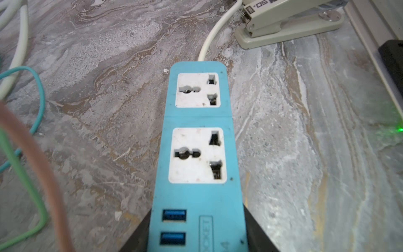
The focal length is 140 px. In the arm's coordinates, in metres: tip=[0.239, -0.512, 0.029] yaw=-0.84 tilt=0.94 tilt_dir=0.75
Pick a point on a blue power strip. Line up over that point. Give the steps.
Blue power strip: pixel (200, 117)
Going straight down, the gripper lands at: (198, 208)
Gap right in the image ≈ 0.004 m
Gap up in the image ≈ 0.052 m
Image right, in the arm's axes = (cos(yaw), sin(yaw)) = (cos(-0.84), sin(-0.84)) = (0.667, -0.745)
Image up, in the arm's axes = (-sin(yaw), cos(yaw)) = (0.745, 0.667)
Move = gap right × image right + gap up × image up = 0.004 × (0.667, -0.745) + 0.052 × (0.745, 0.667) = (0.041, 0.032) m
Target = tip + move = (0.239, -0.512) + (0.041, 0.032) = (0.280, -0.480) m
Distance to move = √(0.041² + 0.032²) = 0.052 m
Already lined up (within 0.02 m)? 0.052 ≥ 0.02, so no
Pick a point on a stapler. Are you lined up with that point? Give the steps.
Stapler: pixel (290, 24)
Going straight down, the gripper lands at: (198, 208)
Gap right in the image ≈ 0.117 m
Gap up in the image ≈ 0.191 m
Image right, in the arm's axes = (cos(yaw), sin(yaw)) = (cos(-0.84), sin(-0.84)) = (0.667, -0.745)
Image up, in the arm's axes = (-sin(yaw), cos(yaw)) = (0.745, 0.667)
Move = gap right × image right + gap up × image up = 0.117 × (0.667, -0.745) + 0.191 × (0.745, 0.667) = (0.220, 0.040) m
Target = tip + move = (0.239, -0.512) + (0.220, 0.040) = (0.459, -0.472) m
Distance to move = √(0.220² + 0.040²) = 0.224 m
Lined up (within 0.02 m)? 0.224 ≥ 0.02, so no
